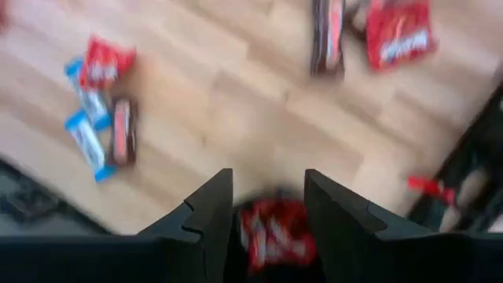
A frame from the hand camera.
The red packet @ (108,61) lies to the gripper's left.
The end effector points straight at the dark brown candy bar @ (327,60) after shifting 7.9 centimeters to the right and 3.8 centimeters up.
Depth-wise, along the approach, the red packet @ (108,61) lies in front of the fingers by 24.6 centimeters.
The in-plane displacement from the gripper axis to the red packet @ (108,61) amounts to 19.3 centimeters to the left and 3.5 centimeters up.
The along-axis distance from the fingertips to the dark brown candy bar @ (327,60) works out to 21.6 centimeters.
